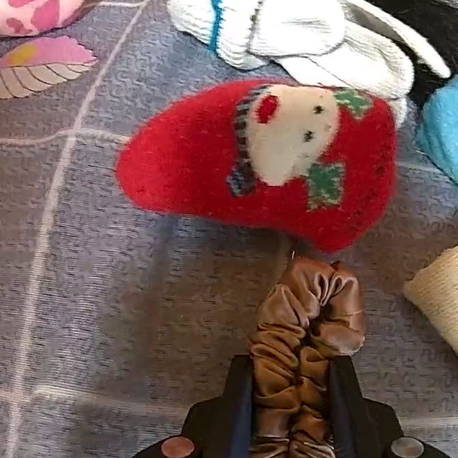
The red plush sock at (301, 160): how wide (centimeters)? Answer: ~4.8 centimeters
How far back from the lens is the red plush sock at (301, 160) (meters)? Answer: ~0.127 meters
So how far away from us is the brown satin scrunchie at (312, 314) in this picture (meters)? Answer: ~0.114 meters
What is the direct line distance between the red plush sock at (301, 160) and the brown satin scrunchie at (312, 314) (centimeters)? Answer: ~4.7 centimeters
